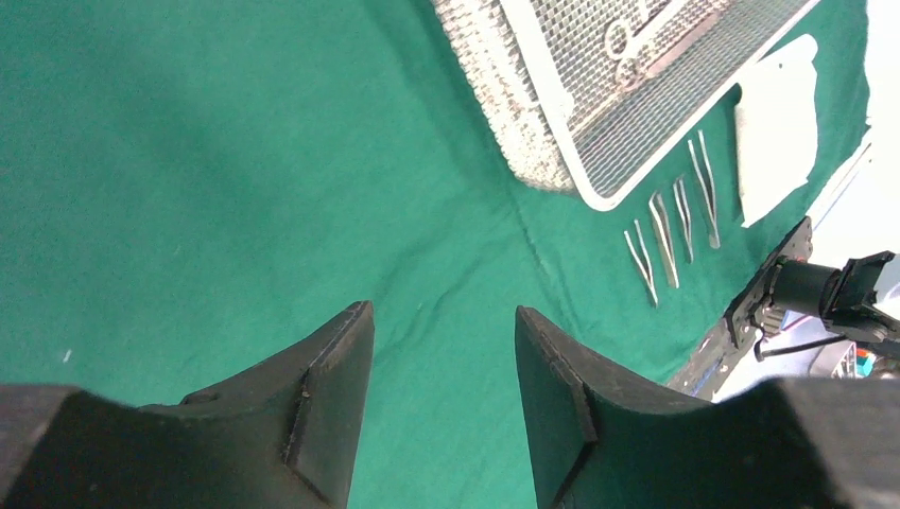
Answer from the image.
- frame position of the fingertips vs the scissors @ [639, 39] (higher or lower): Lower.
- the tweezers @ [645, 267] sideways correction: Right by 18.6 cm.
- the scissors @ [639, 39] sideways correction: Right by 14.8 cm.
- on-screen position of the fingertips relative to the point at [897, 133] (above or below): Below.
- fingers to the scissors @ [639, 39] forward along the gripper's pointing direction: 26.9 cm.
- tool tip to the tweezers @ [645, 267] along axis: 18.5 cm.
